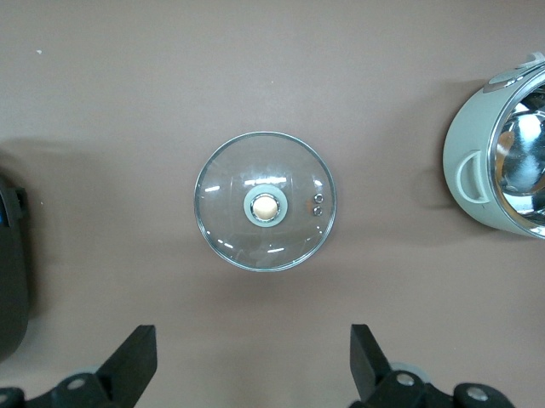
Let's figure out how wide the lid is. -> ~23.9 cm.
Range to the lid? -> ~52.0 cm.
